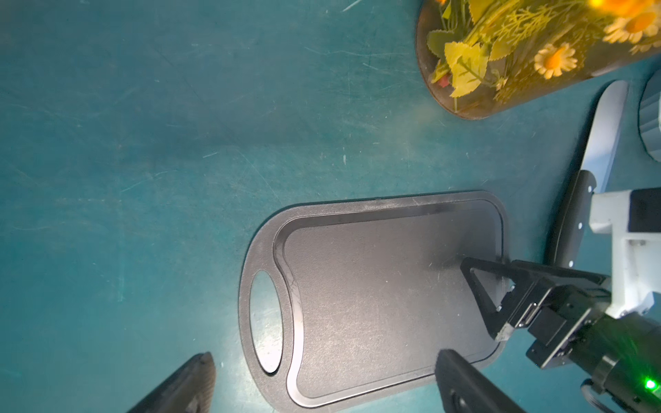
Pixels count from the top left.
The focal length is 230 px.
is point 469,204 further away than 0.17 m from cam
(Y/N) -> Y.
is point 140,80 further away than 0.08 m from cam
(Y/N) -> Y.
is point 230,264 further away than 0.5 m from cam
(Y/N) -> N.
is point 468,242 further away than 0.2 m from cam
(Y/N) -> Y.
